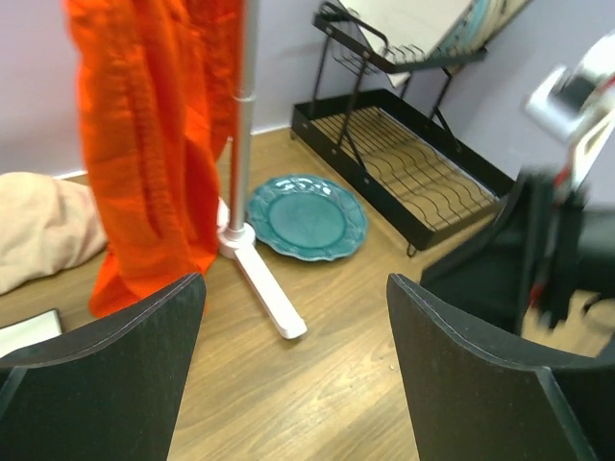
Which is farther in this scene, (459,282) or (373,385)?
(373,385)

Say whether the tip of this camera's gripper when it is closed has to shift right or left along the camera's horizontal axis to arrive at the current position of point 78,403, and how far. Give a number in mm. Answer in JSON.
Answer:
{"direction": "left", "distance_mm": 36}

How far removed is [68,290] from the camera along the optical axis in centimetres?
48.9

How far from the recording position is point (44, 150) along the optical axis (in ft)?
1.907

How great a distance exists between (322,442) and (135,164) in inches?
13.98

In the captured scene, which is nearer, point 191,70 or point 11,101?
point 191,70

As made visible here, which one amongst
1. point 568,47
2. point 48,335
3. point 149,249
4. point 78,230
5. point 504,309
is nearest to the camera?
point 504,309

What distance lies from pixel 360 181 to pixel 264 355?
1.168 ft

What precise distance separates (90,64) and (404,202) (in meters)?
0.593

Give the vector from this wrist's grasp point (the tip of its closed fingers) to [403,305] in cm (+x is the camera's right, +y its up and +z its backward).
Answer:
(3.8, -0.6, 1.9)

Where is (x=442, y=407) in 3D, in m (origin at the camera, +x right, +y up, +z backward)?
(0.033, -0.044, -0.094)

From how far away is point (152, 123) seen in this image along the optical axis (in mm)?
239

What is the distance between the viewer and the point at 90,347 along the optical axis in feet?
0.252

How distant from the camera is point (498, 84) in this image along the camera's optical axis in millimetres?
764

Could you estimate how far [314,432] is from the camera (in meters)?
0.429

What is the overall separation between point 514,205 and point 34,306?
538 millimetres

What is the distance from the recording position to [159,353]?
0.105m

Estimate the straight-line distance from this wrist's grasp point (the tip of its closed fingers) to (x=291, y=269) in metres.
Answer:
0.432

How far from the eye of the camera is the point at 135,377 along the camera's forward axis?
0.091 meters

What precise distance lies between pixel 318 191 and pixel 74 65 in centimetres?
41.9

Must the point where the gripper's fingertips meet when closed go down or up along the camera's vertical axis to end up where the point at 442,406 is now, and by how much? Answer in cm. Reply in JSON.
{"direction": "down", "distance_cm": 2.5}

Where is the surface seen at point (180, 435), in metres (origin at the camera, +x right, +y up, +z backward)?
(-0.141, -0.216, -0.402)

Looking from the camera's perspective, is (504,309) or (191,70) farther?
(191,70)

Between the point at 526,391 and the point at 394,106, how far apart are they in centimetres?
93.4

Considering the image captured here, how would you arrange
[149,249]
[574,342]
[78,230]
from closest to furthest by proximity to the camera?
[149,249] < [78,230] < [574,342]

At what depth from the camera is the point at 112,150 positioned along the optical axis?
0.238m

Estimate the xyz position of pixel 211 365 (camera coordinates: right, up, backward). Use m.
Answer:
(-0.121, -0.159, -0.459)
